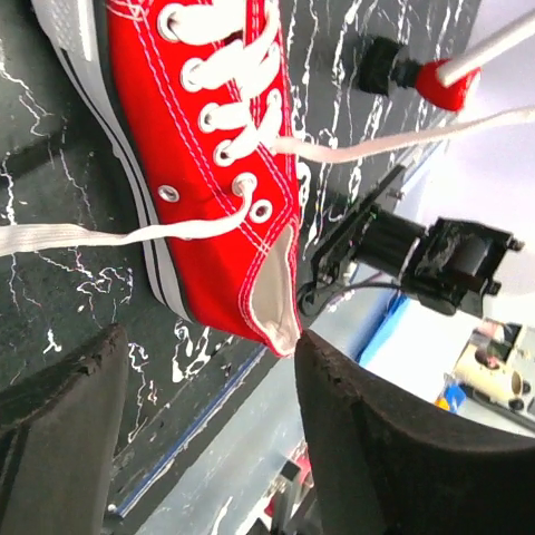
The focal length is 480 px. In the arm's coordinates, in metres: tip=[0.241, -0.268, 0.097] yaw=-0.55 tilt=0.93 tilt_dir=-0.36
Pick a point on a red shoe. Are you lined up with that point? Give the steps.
Red shoe: at (154, 56)
Where the gripper would land if lowered vertically: (47, 235)
Offset right in the image: about 0.024 m
Offset up in the image: about 0.068 m
Image right, in the arm's axes = (cos(yaw), sin(yaw)) = (cos(-0.55), sin(-0.55)) = (0.853, -0.523)
Image up, in the arm's axes = (-sin(yaw), cos(yaw)) = (0.523, 0.853)
Move = offset right * image right + offset up * image up = 0.024 * (0.853, -0.523) + 0.068 * (0.523, 0.853) = (0.056, 0.045) m
Goal = tip + move = (0.241, -0.268) + (0.056, 0.045) = (0.297, -0.223) m
Length of the move = sqrt(0.056^2 + 0.045^2) = 0.072 m
Lined up (within 0.02 m)? 0.072 >= 0.02, so no
